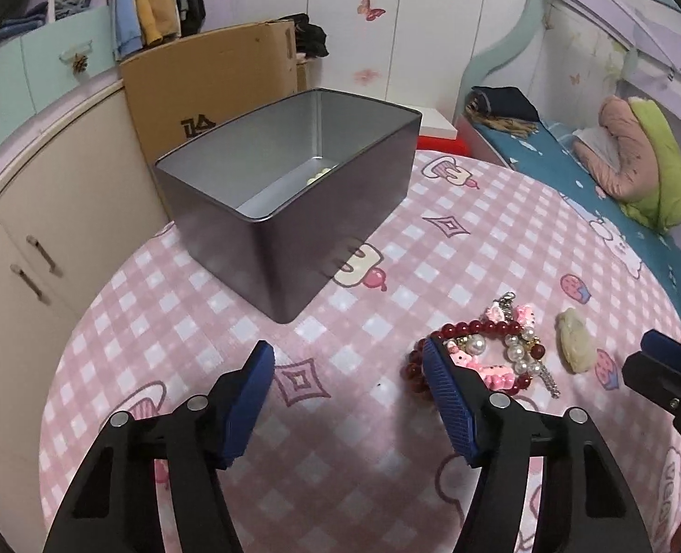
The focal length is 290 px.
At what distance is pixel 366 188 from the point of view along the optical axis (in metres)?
0.143

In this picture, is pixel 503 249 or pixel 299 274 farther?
pixel 503 249

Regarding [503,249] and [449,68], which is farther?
[449,68]

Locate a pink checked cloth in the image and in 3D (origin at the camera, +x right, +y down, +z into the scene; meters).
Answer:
(360, 478), at (0.008, 0.084, 0.098)

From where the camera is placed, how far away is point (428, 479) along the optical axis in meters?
0.096

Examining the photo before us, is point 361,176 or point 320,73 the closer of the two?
point 361,176

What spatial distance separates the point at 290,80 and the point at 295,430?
84.5 centimetres

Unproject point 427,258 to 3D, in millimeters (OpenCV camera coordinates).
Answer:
(54, -11, 172)

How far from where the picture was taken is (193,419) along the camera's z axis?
0.062 m

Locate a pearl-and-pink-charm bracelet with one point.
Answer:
(513, 353)

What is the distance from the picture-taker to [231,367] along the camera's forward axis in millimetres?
127

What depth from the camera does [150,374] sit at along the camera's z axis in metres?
0.119

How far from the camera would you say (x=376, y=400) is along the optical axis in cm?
12.0

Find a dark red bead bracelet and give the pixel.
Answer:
(472, 328)

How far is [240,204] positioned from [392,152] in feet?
0.378

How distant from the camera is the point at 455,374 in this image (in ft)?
0.284

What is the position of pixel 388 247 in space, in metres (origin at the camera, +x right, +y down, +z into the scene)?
(0.030, -0.018, 0.176)

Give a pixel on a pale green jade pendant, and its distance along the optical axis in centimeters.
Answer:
(573,343), 12.7 centimeters

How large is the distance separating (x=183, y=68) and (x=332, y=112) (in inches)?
23.38

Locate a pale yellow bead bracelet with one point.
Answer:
(321, 174)

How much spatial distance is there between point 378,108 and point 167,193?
14.7 cm

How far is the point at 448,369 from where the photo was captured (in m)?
0.090

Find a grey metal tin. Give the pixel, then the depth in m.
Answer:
[304,226], 0.111 m
